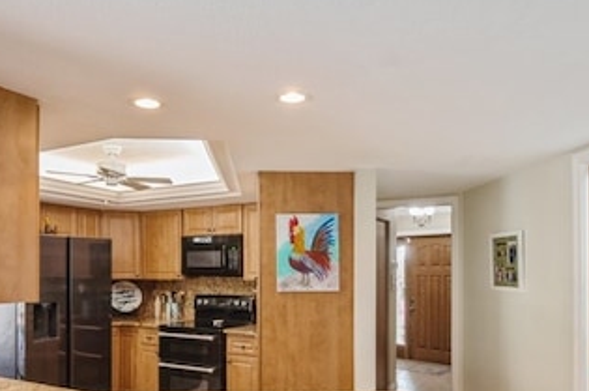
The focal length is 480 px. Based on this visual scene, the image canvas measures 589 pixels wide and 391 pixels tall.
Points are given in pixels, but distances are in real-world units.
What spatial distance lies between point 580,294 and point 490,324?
42.6 inches

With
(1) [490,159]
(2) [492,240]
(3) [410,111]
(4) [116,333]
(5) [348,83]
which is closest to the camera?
(5) [348,83]

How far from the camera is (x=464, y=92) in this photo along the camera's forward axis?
1835mm

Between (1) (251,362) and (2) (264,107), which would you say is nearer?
(2) (264,107)

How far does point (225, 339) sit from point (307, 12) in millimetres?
3511

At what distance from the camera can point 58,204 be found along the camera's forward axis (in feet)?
15.6

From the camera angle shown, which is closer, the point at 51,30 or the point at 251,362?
the point at 51,30

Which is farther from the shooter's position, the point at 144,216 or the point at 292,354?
the point at 144,216

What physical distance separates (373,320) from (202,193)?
6.80ft

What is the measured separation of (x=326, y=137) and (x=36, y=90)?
1297 mm

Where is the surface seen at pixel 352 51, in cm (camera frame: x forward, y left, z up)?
(147, -16, 40)

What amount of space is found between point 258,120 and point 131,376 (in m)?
3.73

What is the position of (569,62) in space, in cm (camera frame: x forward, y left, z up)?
(158, -84, 39)

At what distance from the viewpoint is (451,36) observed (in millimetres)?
1390

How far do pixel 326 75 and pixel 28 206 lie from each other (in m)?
1.13

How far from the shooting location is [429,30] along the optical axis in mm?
1355

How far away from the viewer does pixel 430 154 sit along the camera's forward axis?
9.30 ft

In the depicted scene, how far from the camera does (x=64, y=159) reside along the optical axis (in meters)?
3.88

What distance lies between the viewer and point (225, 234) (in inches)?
187

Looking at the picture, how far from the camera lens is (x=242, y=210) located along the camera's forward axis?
475 cm

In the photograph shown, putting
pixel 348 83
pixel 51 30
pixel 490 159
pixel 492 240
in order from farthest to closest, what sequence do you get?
pixel 492 240 → pixel 490 159 → pixel 348 83 → pixel 51 30

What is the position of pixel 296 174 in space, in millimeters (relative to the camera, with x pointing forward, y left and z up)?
(3331, -3, 114)

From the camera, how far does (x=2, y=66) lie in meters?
1.52
